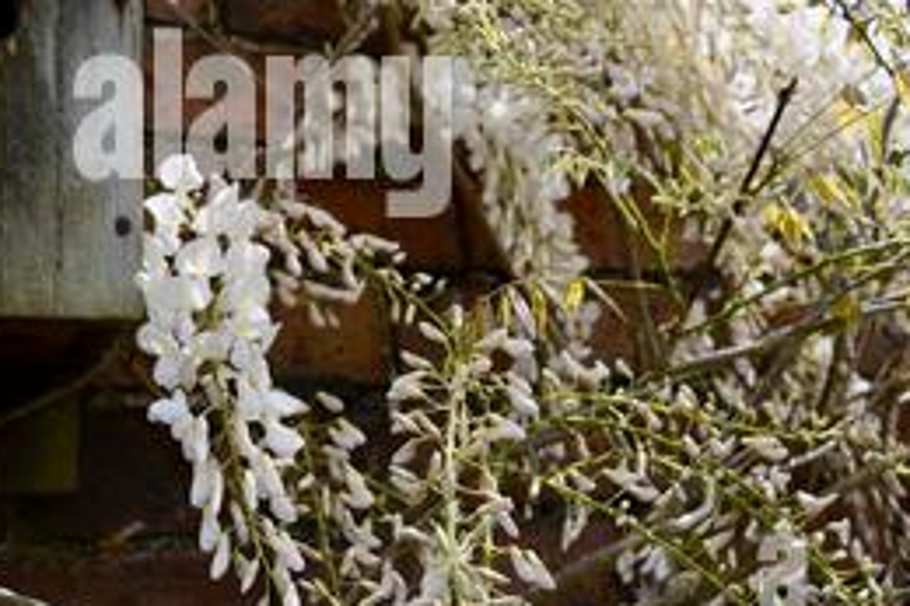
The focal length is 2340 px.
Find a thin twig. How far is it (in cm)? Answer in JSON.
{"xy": [750, 176], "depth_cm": 136.1}
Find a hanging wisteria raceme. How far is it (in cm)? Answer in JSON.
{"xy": [222, 376], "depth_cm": 107.0}
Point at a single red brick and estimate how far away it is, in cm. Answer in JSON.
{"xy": [99, 593], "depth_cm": 139.7}
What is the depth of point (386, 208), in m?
1.564
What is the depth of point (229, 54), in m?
1.549
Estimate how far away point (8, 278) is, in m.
1.179
